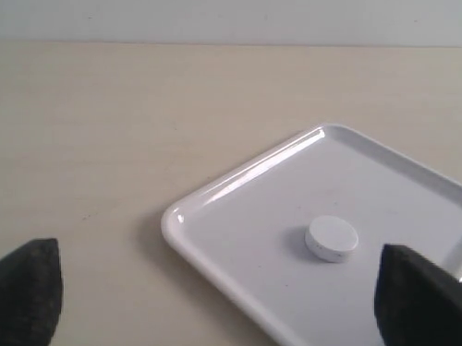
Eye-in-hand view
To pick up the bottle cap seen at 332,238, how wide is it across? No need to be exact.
Somewhere near 4 cm.
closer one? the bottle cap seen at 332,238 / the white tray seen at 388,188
That's the bottle cap.
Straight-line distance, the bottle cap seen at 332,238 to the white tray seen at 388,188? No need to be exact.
It's about 12 cm.
